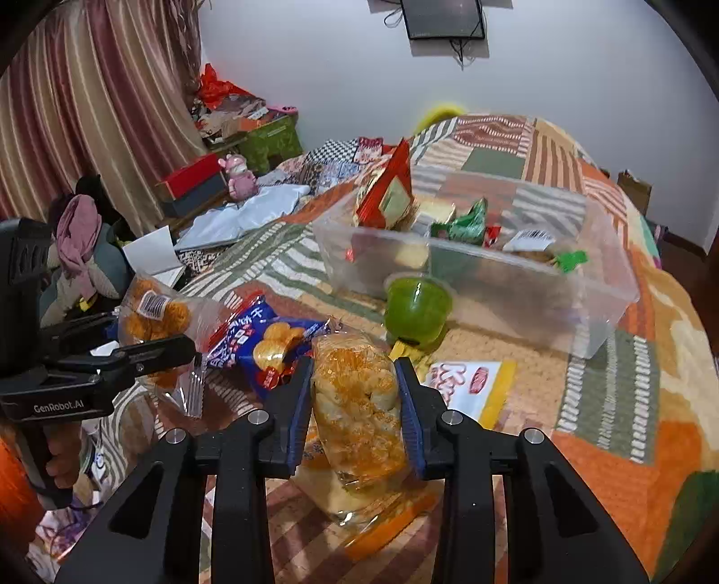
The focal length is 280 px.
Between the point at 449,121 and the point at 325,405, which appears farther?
the point at 449,121

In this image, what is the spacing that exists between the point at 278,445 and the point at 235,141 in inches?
67.37

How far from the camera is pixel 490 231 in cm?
27.8

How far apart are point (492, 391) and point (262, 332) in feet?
0.52

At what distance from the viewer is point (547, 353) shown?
171mm

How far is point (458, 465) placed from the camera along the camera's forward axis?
2.24 inches

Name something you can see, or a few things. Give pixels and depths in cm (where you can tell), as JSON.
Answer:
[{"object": "curtain", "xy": [90, 112]}, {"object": "bedspread", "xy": [620, 404]}, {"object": "blue cracker bag", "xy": [261, 342], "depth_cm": 18.5}, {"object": "clear plastic bin", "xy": [598, 306]}, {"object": "green jelly cup", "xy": [416, 310], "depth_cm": 18.4}]

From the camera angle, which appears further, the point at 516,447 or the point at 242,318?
the point at 242,318

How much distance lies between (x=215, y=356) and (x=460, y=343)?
0.606 feet

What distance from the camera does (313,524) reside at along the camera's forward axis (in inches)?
4.05

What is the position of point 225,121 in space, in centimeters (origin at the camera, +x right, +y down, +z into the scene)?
(-78.4, -110.4, 135.0)

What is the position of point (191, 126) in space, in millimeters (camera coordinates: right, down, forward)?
(-1023, -1104, 1309)

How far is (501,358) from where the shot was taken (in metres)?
0.18

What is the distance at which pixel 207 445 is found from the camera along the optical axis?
0.211 ft

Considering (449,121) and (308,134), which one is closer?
(449,121)

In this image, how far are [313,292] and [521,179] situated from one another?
403 mm

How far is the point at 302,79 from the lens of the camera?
1.35 meters

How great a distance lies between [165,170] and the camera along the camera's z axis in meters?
1.32
